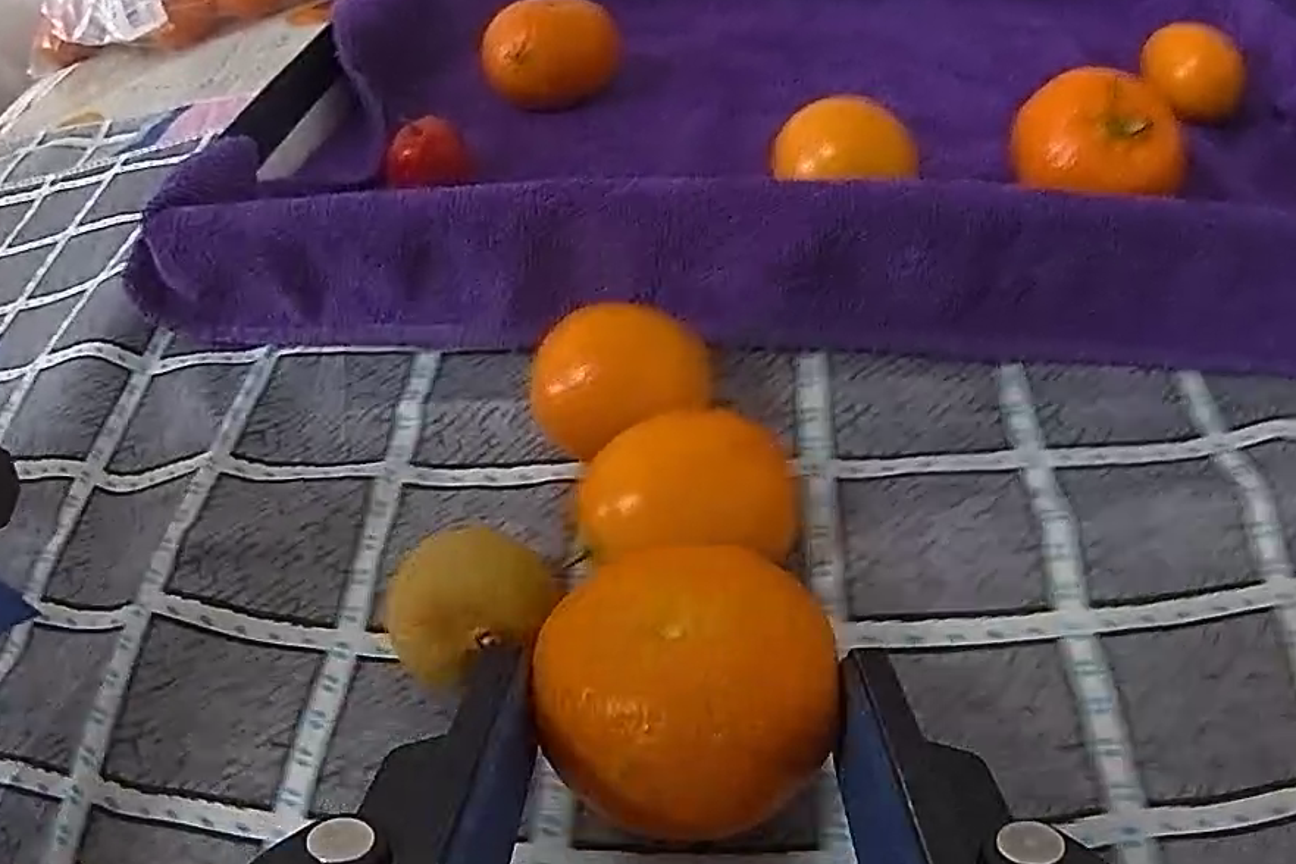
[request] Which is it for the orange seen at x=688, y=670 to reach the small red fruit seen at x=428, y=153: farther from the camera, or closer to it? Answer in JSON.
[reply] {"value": "farther"}
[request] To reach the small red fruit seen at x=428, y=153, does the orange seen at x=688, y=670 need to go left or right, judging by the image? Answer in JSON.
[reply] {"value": "left"}
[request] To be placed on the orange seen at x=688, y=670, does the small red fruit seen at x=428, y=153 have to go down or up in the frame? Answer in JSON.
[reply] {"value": "down"}
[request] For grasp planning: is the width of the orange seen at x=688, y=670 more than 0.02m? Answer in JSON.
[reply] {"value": true}
